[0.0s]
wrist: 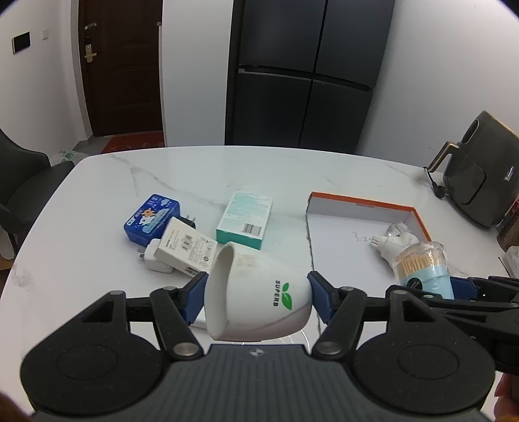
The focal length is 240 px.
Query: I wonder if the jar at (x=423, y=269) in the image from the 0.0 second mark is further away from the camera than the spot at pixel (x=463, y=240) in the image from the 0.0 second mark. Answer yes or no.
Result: no
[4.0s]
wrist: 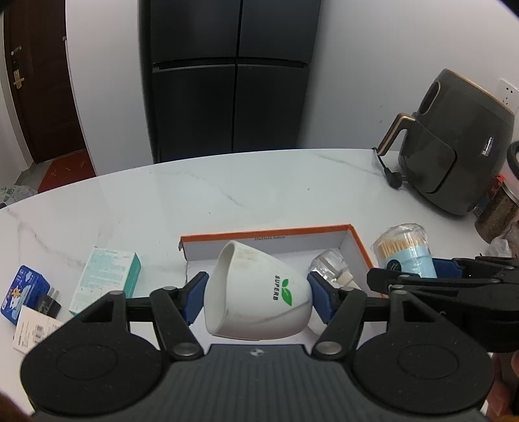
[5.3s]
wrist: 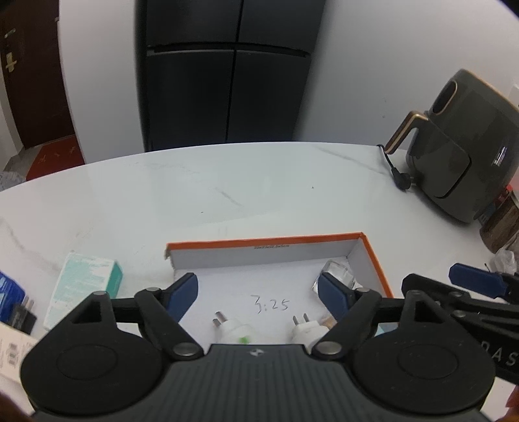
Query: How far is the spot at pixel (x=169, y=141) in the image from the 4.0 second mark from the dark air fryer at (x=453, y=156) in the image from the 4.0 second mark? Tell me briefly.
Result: That's roughly 122.3 cm.
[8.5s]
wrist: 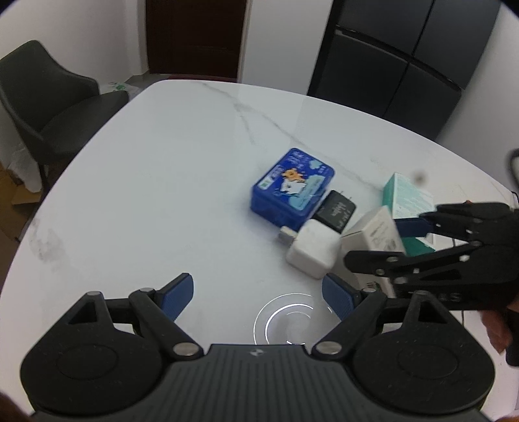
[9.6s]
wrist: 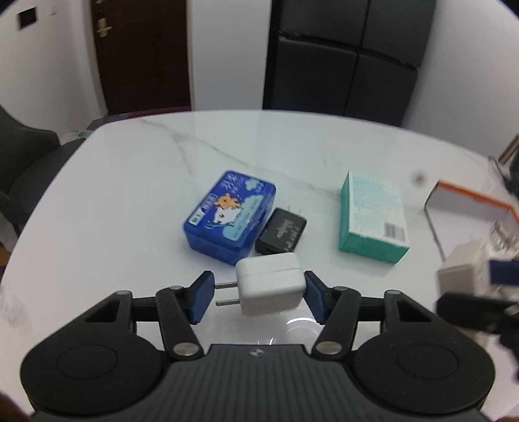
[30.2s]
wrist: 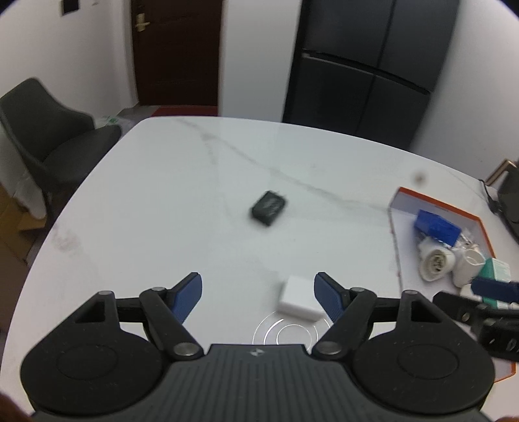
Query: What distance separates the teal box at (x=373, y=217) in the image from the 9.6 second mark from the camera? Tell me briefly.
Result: About 22.9 cm from the camera.
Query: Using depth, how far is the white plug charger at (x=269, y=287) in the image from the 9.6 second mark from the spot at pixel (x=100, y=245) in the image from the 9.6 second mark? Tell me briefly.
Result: Somewhere around 19.4 cm.
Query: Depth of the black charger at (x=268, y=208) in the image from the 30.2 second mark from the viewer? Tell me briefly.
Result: 33.5 cm, roughly.
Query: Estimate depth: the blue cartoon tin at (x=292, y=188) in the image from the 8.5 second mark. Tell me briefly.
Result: Maybe 23.2 cm.
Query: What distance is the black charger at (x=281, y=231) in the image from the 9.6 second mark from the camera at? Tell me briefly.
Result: 22.1 cm from the camera.
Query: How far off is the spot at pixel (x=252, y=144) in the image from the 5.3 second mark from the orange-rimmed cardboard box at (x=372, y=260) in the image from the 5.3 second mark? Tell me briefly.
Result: Around 31.5 cm.
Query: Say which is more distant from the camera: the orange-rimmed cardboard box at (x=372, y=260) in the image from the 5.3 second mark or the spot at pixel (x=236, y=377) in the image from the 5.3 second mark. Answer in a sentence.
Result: That would be the orange-rimmed cardboard box at (x=372, y=260) in the image from the 5.3 second mark.
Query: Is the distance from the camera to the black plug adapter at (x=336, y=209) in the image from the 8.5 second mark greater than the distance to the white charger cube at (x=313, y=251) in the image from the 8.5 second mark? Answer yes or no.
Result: yes
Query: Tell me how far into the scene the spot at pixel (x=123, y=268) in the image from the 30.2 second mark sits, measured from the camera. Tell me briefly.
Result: Around 27.1 cm.
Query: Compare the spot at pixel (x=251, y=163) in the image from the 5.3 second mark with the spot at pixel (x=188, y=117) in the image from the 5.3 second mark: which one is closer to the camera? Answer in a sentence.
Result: The nearer one is the spot at pixel (x=251, y=163) in the image from the 5.3 second mark.
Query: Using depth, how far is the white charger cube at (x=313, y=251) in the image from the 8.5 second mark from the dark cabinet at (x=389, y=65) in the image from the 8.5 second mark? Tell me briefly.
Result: Estimated: 120.3 cm.
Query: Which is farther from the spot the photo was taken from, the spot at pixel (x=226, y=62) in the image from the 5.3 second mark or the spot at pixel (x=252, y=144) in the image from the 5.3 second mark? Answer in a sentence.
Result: The spot at pixel (x=226, y=62) in the image from the 5.3 second mark is farther.
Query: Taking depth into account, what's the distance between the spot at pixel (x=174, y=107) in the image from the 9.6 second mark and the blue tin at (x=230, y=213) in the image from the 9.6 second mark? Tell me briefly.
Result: Somewhere around 209.3 cm.
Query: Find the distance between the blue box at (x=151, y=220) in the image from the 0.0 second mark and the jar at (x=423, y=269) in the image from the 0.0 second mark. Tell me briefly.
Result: Just about 35.2 cm.
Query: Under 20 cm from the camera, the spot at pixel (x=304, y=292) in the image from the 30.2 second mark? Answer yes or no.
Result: no
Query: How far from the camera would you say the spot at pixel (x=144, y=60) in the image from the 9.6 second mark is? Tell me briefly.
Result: 150.6 cm, roughly.
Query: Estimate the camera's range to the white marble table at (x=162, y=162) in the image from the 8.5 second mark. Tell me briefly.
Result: 27.2 cm from the camera.
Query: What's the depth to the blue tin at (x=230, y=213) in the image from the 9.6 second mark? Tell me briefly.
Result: 21.6 cm from the camera.
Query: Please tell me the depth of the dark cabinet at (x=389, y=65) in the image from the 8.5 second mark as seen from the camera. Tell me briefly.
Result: Its depth is about 87.6 cm.
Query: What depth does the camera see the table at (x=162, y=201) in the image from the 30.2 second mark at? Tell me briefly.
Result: Around 35.0 cm.
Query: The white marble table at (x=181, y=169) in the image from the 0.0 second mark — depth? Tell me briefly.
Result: Roughly 50.5 cm from the viewpoint.
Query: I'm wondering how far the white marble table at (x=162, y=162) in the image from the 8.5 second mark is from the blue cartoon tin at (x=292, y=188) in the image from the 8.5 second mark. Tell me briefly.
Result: ~16.0 cm
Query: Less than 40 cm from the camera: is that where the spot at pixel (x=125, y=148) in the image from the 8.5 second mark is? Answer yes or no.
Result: yes
